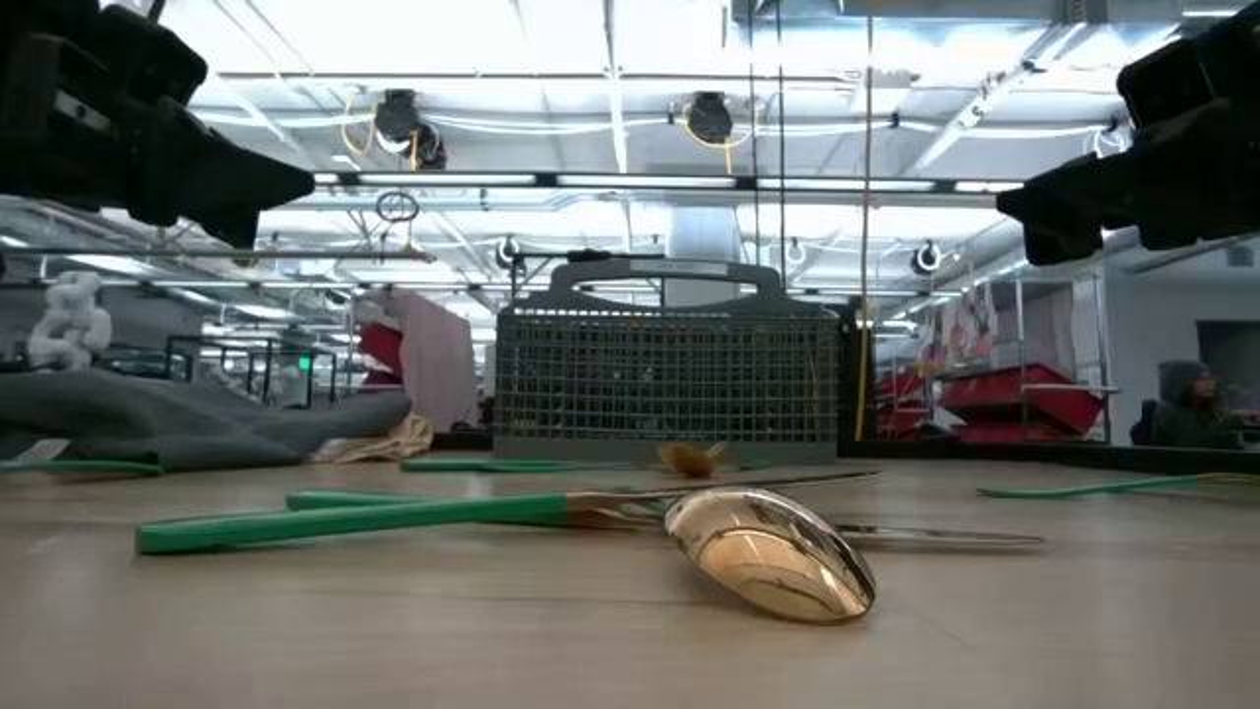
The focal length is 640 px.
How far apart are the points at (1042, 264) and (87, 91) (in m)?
0.588
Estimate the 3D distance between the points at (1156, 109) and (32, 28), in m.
0.648
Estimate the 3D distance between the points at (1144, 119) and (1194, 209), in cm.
9.3
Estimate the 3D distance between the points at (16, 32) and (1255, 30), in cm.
66.0
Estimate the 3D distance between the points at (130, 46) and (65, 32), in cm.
7.0
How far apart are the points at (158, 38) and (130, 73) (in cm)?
2.6
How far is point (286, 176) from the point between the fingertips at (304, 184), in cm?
1.0
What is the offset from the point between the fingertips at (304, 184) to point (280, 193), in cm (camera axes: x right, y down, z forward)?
-1.2, 0.7, -0.4
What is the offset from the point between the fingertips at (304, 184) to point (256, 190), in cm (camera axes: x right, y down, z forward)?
-2.1, 0.7, -1.2
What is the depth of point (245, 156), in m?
0.369
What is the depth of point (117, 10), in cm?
36.1
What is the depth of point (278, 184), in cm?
37.4
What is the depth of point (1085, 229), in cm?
37.8
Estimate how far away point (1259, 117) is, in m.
0.335
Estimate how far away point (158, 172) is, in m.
0.350
